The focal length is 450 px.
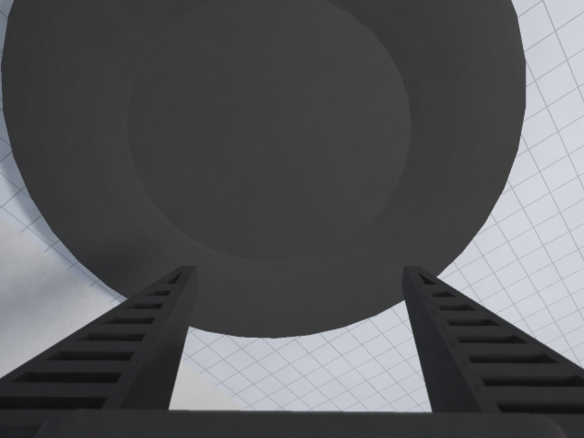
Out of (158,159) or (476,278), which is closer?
(158,159)

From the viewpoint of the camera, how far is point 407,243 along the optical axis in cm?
26.9

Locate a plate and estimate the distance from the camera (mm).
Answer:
(265, 144), 241 mm

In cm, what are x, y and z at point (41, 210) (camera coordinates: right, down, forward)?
(-13.6, -0.5, 24.3)

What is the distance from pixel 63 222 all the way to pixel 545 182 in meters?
0.278

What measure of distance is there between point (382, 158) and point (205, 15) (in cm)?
11.6

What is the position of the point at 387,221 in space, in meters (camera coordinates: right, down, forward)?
(0.057, 0.001, 0.266)

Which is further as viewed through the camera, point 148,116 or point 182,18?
point 148,116

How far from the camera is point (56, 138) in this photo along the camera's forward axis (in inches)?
8.90

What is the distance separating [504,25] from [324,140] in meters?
0.100

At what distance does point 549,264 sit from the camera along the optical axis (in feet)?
0.967

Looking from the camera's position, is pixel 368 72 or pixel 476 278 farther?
pixel 476 278

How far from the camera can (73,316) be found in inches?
11.80

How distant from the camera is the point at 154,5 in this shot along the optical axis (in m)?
0.202

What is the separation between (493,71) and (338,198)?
10.2 cm

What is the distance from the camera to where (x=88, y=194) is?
0.799ft

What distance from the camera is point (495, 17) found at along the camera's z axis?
20.5 cm

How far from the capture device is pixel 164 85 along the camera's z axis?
22.3 centimetres
